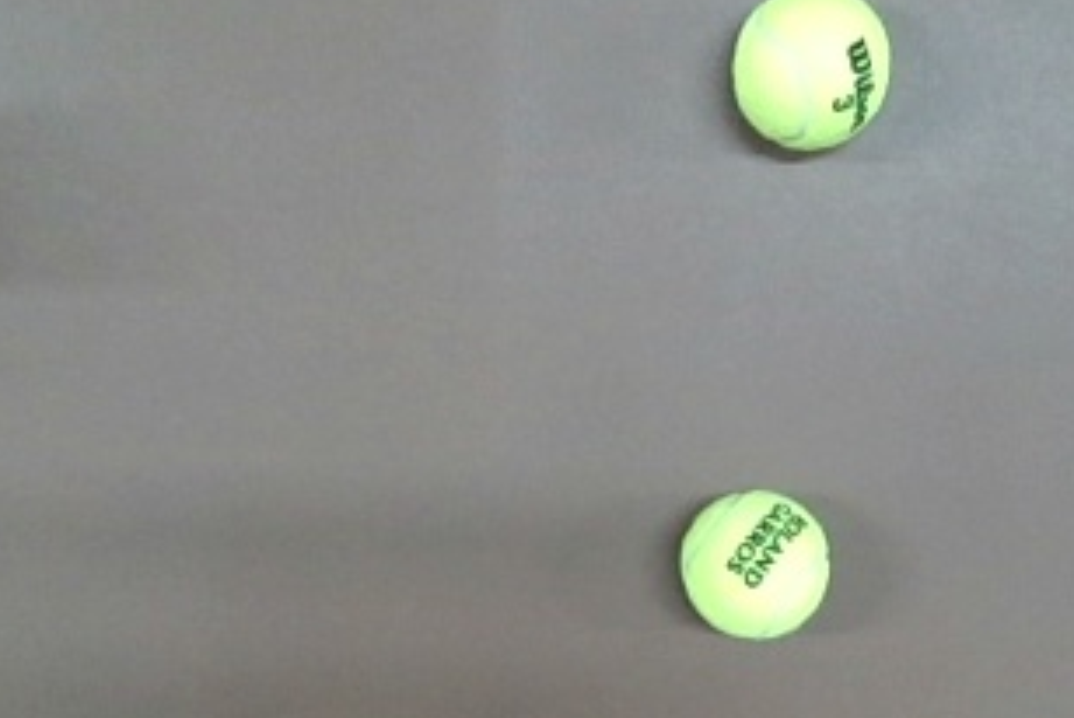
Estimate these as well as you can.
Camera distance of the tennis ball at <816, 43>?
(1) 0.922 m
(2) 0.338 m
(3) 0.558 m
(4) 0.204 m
3
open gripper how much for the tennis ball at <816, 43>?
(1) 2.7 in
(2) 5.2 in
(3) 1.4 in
1
